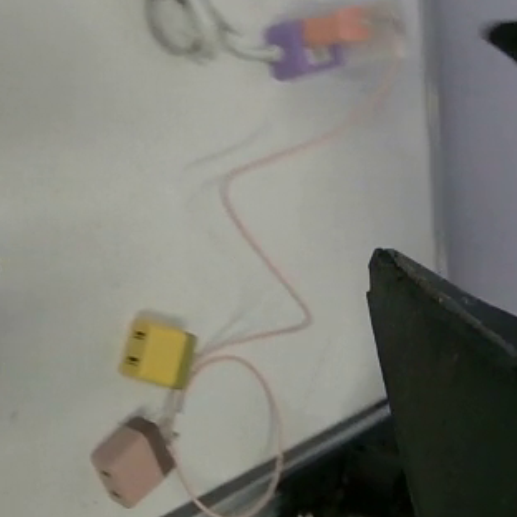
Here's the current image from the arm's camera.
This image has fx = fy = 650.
(1) With pixel rows counted downward from the top edge, which has the larger row number, the pink plug @ (135,459) or the yellow plug @ (156,352)?
Solution: the pink plug
(2) Where would you grab the pink plug @ (135,459), its left or right side, to pull it in toward the middle of the image?
Solution: right
